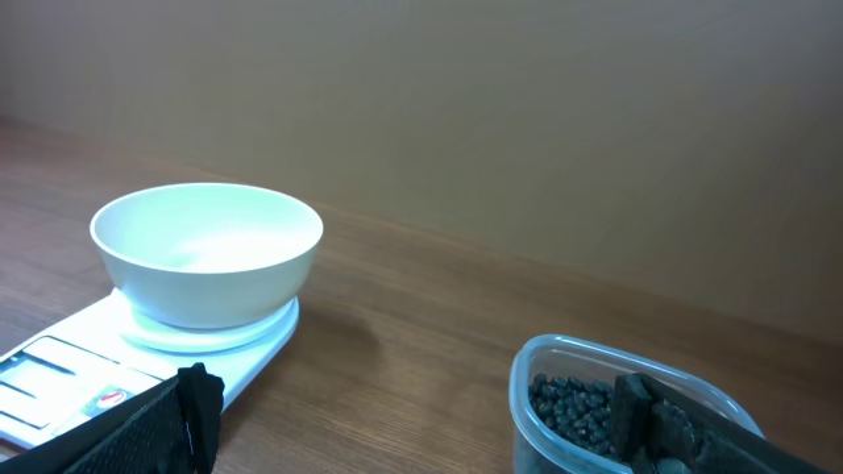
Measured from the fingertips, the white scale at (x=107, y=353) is 30.8 cm away.
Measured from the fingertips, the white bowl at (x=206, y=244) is 36.9 cm away.
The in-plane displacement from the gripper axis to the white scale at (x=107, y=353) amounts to 22.3 cm to the left and 13.1 cm down.
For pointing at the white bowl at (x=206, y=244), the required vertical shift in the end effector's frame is down.
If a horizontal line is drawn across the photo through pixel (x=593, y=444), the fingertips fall above it.
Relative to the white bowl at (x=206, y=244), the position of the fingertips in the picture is lower.
